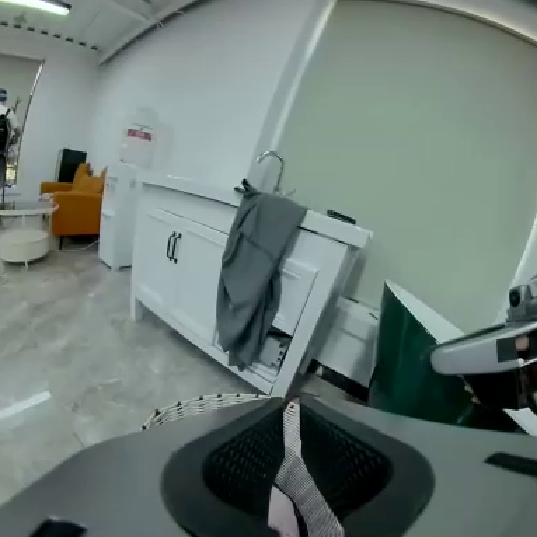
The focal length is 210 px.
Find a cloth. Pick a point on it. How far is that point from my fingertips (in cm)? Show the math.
Where the fingertips would meet: pixel (305, 392), depth ≈ 11.0 cm
Cloth: pixel (265, 223), depth ≈ 55.7 cm
Forward = object depth - fingertip depth = 55.7 - 11.0 = 44.7 cm
Right of the fingertips ≈ -7.7 cm
Down from the fingertips ≈ -24.8 cm
Straight-line distance = √(forward² + right² + down²) = √(44.7² + (-7.7)² + (-24.8)²) = 51.7 cm
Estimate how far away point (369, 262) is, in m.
1.097
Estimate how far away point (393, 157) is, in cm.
92.7
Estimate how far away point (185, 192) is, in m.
0.694
